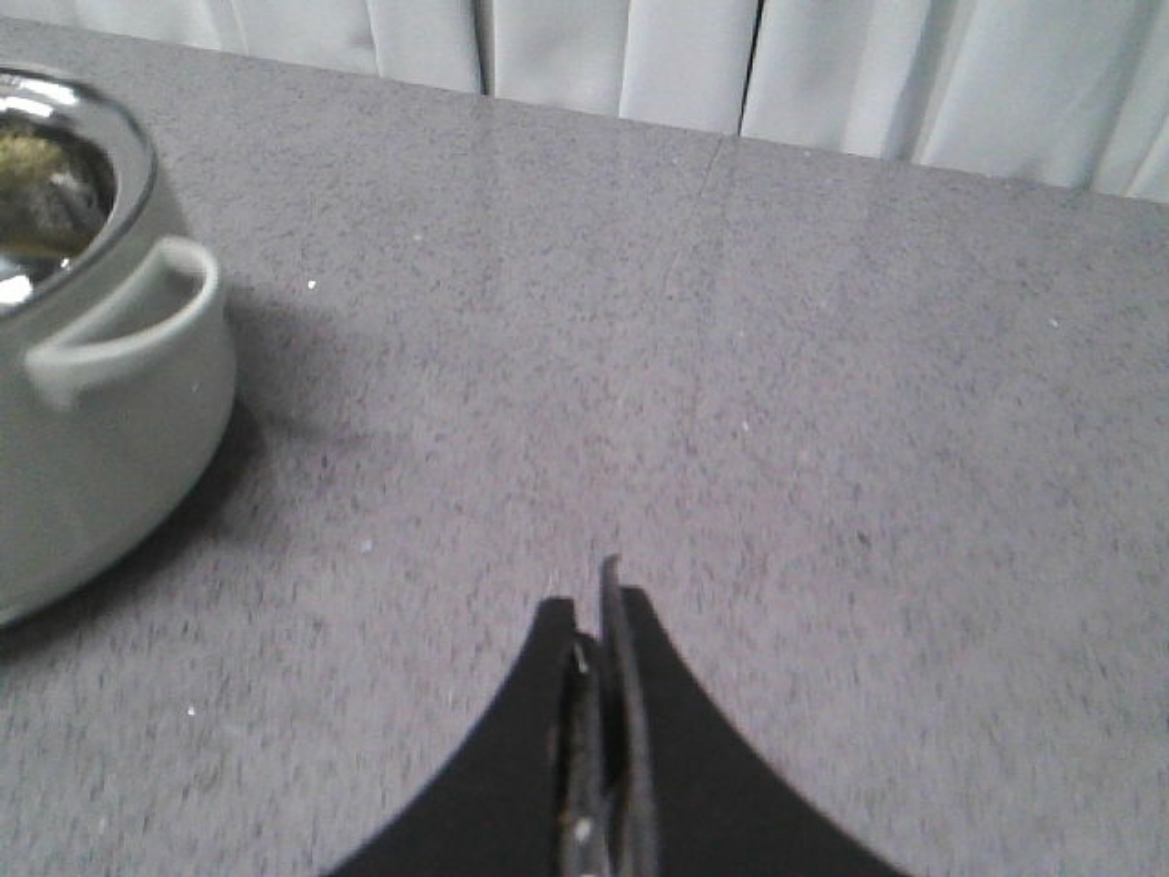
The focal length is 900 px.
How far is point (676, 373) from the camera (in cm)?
47.4
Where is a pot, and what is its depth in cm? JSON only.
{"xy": [115, 342], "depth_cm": 28.2}
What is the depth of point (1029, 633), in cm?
36.4
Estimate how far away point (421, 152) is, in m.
0.635
